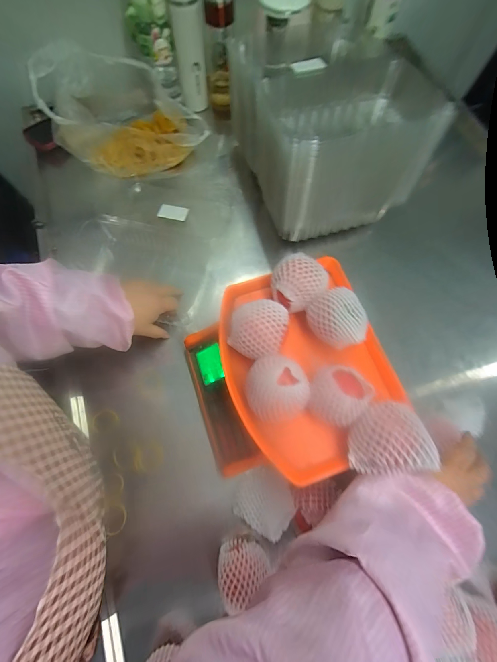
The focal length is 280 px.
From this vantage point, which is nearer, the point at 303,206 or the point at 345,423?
the point at 345,423

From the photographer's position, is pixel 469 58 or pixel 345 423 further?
pixel 469 58

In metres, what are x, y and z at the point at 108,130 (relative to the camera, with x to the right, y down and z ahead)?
(-0.312, -0.449, 0.614)

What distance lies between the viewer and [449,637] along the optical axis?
336 mm

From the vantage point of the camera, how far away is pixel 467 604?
36.5cm

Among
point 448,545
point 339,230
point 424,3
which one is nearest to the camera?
point 448,545

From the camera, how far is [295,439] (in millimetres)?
366

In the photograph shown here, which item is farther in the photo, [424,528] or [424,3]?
[424,3]

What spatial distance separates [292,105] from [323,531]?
661 millimetres

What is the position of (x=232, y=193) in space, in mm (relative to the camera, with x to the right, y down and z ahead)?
(-35, -306, 615)

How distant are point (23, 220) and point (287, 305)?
76.3cm

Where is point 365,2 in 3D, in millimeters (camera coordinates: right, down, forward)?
(283, -792, 662)

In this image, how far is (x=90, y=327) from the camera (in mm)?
375

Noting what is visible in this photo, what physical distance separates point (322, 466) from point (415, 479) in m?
0.103

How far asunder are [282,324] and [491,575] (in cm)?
51.9

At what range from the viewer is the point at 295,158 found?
401 millimetres

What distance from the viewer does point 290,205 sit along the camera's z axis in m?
0.481

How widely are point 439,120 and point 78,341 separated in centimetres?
61.9

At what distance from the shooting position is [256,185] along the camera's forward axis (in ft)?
2.039

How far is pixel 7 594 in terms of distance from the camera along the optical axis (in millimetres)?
156

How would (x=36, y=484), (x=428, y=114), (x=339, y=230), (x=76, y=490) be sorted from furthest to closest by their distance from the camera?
(x=339, y=230) > (x=428, y=114) > (x=76, y=490) > (x=36, y=484)

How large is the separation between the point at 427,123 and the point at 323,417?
45.6cm

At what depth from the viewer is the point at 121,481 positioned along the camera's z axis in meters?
0.446
